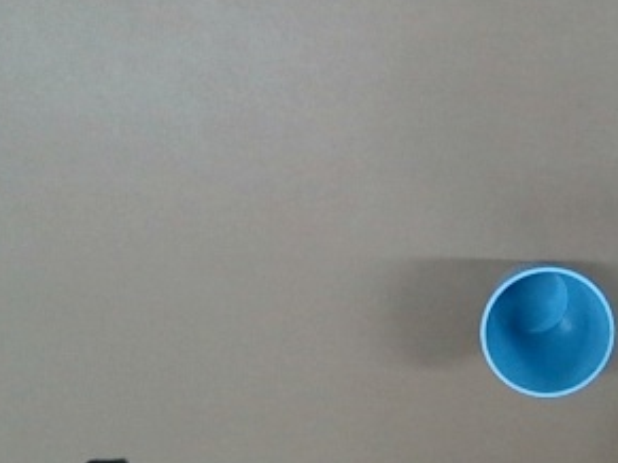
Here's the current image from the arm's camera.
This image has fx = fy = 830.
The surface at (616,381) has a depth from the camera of 0.604 metres.
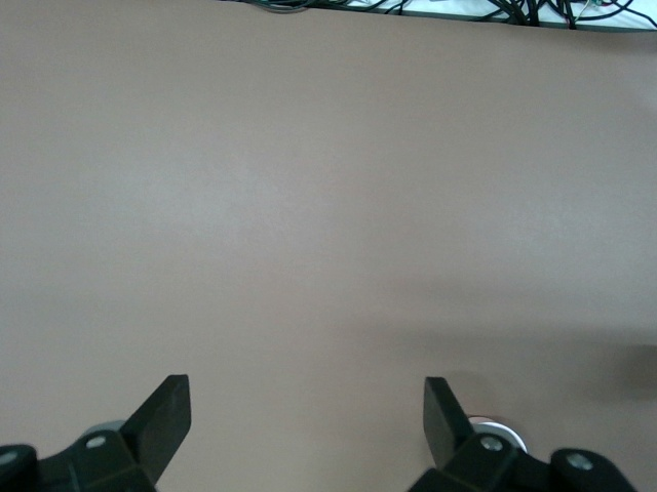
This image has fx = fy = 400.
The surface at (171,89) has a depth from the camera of 0.616 metres.
